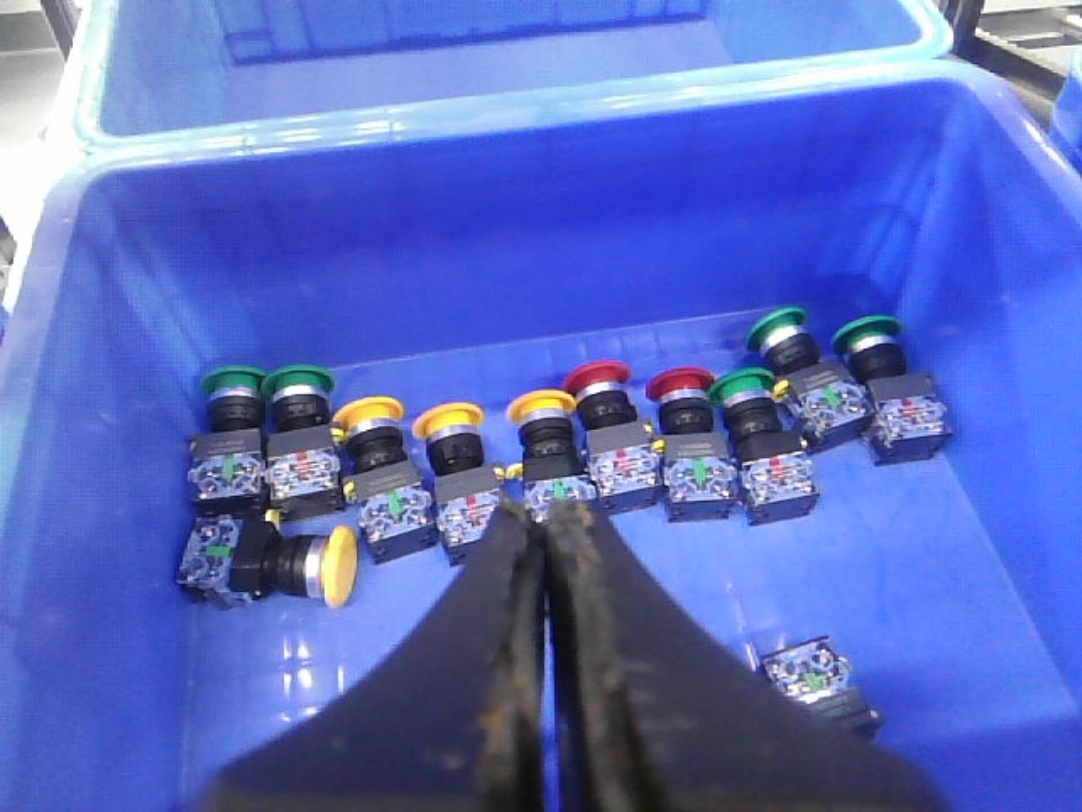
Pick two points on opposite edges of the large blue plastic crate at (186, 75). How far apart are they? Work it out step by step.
Actual span ≈ 33.7 cm
Edge pixels: (85, 75), (792, 75)
Span in the image = 792 − 85 = 707 px
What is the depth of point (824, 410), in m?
0.441
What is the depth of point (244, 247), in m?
0.400
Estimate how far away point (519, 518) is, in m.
0.112
